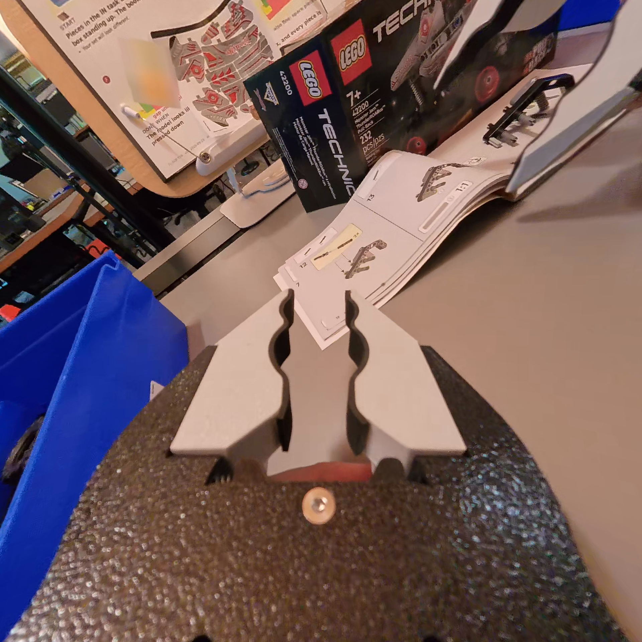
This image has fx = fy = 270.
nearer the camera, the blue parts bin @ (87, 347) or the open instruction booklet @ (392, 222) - The blue parts bin
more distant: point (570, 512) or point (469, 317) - Point (469, 317)
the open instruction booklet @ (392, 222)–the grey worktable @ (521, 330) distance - 0.132 metres
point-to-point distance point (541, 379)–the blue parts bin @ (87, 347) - 0.248 metres
